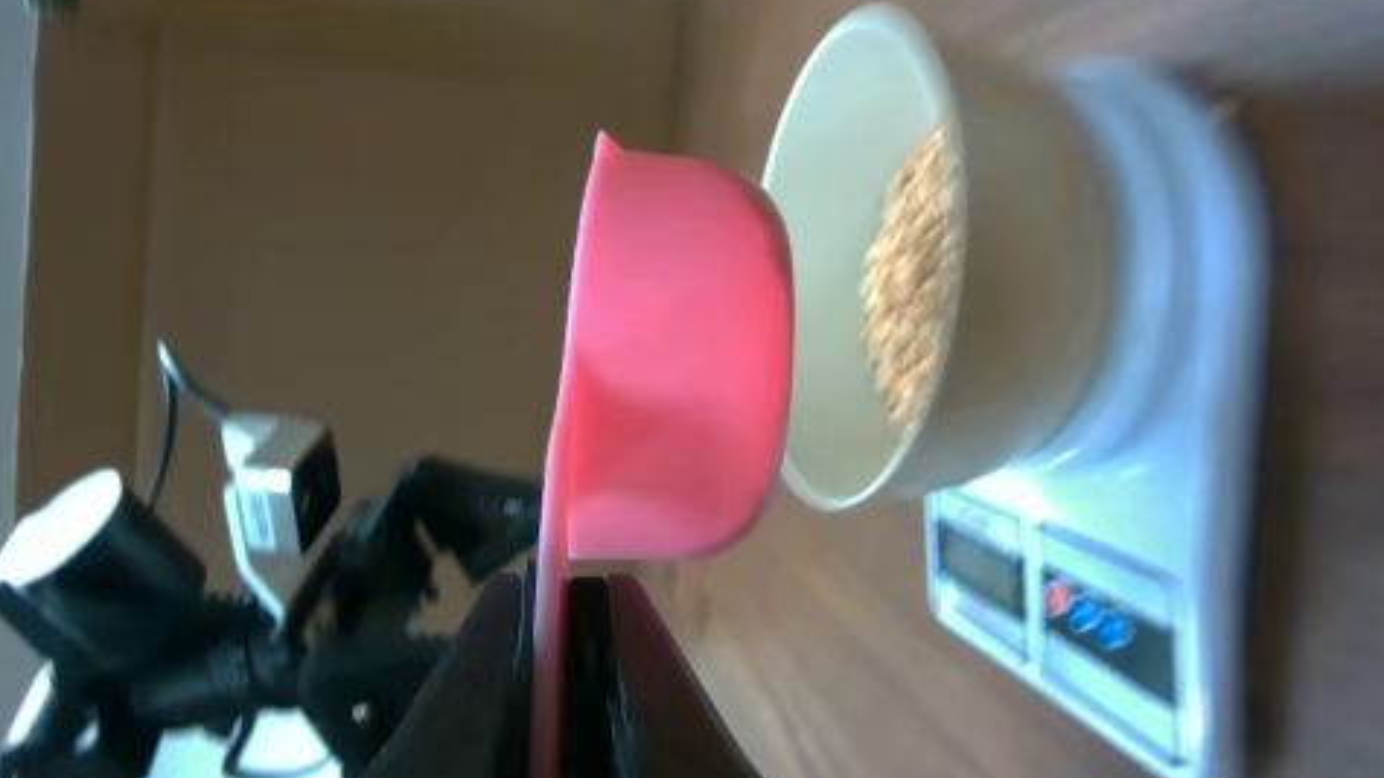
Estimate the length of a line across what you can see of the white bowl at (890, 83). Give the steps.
True size ≈ 13.3 cm
Edges: (926, 32), (957, 482)
Apparent size = √((957 - 926)² + (482 - 32)²) = 451 px
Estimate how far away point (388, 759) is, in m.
0.059
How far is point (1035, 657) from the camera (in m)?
0.335
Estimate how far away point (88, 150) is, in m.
1.078
